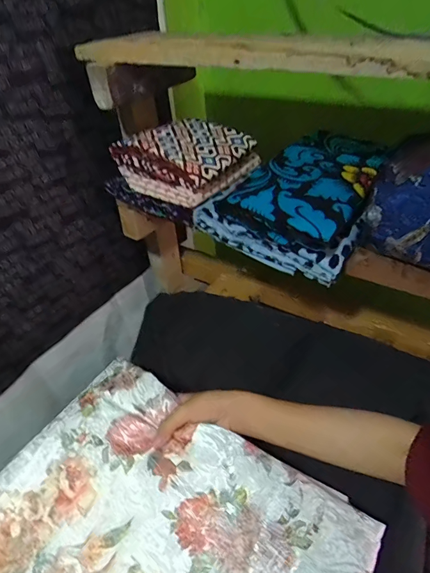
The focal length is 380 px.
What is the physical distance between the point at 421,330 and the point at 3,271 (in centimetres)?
67.1

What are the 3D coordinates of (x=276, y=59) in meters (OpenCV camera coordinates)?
(0.067, -0.250, 0.413)

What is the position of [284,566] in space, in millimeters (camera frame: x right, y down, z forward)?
(66, 266, 357)

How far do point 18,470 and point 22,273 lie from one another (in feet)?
0.994

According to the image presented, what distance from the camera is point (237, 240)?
48.1 centimetres

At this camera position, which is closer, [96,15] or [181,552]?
[181,552]

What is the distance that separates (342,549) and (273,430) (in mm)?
128

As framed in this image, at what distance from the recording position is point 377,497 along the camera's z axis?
422 millimetres

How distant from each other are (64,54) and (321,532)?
2.272 ft

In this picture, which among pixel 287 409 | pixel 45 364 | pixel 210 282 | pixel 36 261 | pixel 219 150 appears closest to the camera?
pixel 287 409

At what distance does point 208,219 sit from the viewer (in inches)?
19.33

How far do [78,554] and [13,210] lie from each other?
1.502 feet

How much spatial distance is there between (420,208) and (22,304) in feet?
1.944

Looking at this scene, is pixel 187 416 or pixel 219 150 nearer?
pixel 187 416

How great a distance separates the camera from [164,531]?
0.386 metres

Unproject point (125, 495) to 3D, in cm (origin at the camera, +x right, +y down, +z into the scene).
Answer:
(-9.7, 22.7, 40.7)

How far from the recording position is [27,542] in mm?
397

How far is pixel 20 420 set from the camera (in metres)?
0.685

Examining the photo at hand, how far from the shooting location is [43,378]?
709 mm

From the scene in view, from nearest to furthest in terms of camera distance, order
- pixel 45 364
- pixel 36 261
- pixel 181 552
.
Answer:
pixel 181 552
pixel 36 261
pixel 45 364

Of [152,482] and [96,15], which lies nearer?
[152,482]

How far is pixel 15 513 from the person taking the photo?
41.1 cm

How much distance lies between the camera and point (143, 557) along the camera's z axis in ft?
1.241
